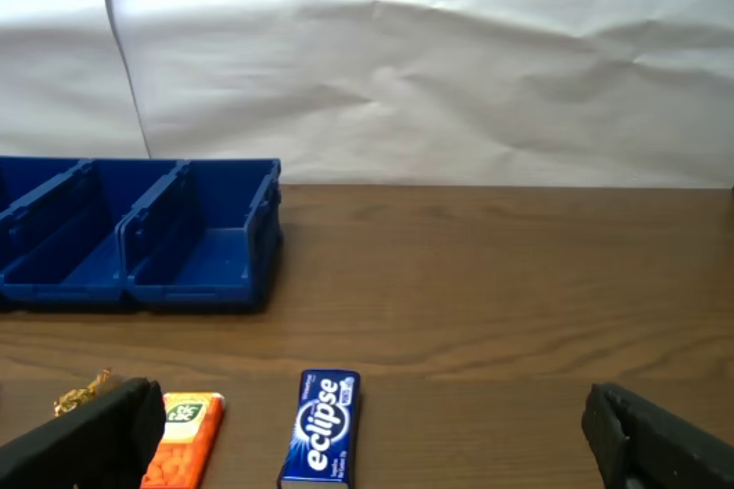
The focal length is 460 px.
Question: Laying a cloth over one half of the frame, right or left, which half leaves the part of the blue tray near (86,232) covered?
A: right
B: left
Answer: B: left

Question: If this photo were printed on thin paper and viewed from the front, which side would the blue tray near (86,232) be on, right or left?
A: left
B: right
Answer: A: left

